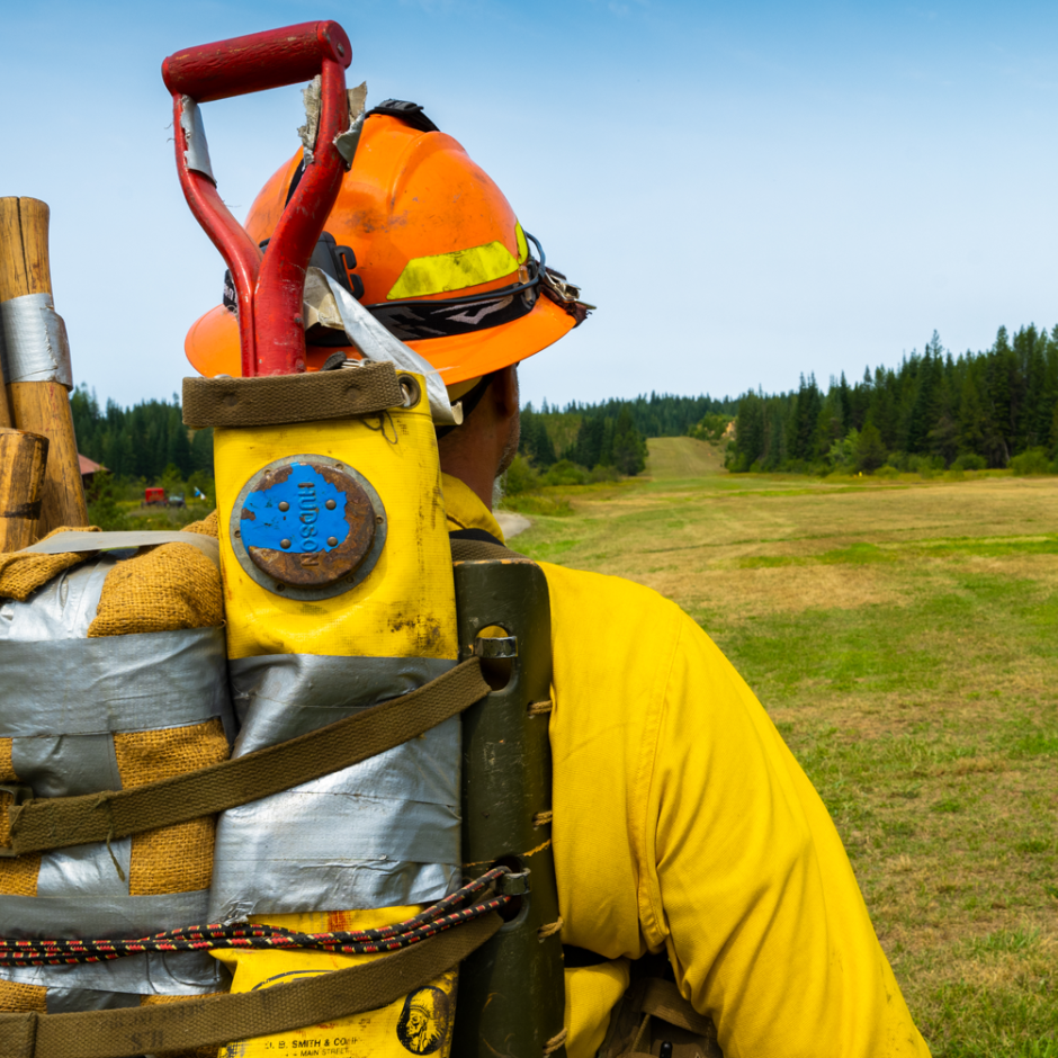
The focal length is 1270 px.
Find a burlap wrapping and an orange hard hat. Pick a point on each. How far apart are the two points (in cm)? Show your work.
Burlap wrapping: pixel (141, 755), depth ≈ 77.8 cm
Orange hard hat: pixel (413, 256), depth ≈ 109.8 cm
Offset in the image plane ≈ 39.8 cm
Depth offset = 109.8 − 77.8 = 32.0 cm
Distance = √(offset in the image plane² + depth offset²) = √(39.8² + 32.0²) = 51.1 cm
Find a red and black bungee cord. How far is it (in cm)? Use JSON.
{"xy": [215, 938], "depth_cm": 77.6}
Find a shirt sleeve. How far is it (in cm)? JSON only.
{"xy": [758, 880], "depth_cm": 90.4}
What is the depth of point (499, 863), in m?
0.883
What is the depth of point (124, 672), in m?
0.765
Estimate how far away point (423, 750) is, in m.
0.823
